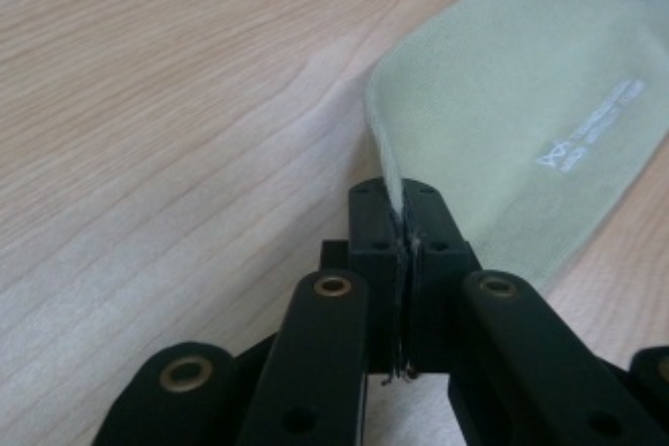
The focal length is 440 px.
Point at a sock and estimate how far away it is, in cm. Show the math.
Pixel: (546, 90)
Edges: (462, 0), (643, 163)
Size in the image = √((643 − 462)² + (163 − 0)²) = 244 px
Real size ≈ 7.4 cm
Depth = focal length × real size ÷ size in the image = 440 × 7.4 ÷ 244 = 13.3 cm
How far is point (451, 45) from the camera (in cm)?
13.0
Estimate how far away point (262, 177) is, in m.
0.117
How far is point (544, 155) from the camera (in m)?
0.119
